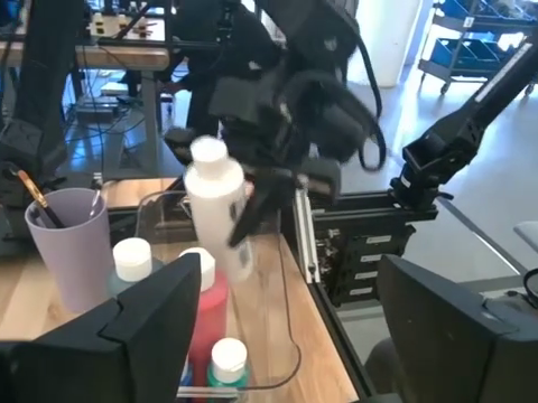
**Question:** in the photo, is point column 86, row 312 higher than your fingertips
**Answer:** no

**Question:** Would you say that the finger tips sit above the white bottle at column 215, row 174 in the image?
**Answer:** no

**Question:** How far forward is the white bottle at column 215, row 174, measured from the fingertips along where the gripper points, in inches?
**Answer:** 7.2 in

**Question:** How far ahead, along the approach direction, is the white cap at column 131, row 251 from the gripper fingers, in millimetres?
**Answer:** 150 mm

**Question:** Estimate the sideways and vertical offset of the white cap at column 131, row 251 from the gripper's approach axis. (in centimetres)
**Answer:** 10.6 cm to the left, then 7.2 cm down

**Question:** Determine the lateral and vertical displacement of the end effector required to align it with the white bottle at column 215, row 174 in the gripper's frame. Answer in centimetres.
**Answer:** 4.3 cm to the left, then 2.0 cm down

